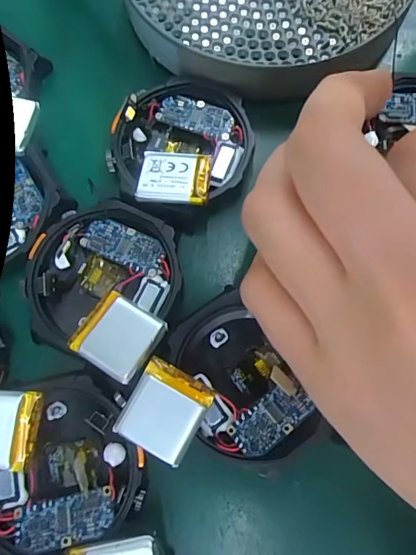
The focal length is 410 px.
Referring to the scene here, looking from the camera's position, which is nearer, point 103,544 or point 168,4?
point 103,544

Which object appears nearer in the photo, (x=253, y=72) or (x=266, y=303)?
(x=266, y=303)

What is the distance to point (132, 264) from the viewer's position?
0.443ft

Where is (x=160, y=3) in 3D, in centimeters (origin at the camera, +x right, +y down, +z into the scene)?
(-1.8, -10.7, 16.0)

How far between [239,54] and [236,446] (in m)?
0.137

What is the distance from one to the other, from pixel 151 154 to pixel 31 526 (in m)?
0.117

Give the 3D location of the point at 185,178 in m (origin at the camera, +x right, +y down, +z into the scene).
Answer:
(-0.007, -0.032, 0.133)

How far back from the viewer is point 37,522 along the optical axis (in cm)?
11.4

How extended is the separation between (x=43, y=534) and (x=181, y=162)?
0.384ft

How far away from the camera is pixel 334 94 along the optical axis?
3.95 inches

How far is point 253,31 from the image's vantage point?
0.156 meters

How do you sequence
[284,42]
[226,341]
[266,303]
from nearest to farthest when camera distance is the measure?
[266,303] → [226,341] → [284,42]

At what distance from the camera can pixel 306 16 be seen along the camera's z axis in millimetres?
156

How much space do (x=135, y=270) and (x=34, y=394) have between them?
0.048m

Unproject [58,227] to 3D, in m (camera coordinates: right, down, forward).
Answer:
(-0.050, -0.017, 0.136)

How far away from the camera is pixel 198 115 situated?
0.149 metres

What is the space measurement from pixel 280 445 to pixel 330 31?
14.7 centimetres

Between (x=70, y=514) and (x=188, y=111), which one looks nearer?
(x=70, y=514)

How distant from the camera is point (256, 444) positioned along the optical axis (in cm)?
11.7

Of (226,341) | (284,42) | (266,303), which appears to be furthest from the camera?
(284,42)

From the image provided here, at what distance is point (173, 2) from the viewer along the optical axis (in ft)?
0.526

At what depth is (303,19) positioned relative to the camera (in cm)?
15.6

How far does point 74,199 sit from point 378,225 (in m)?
0.108
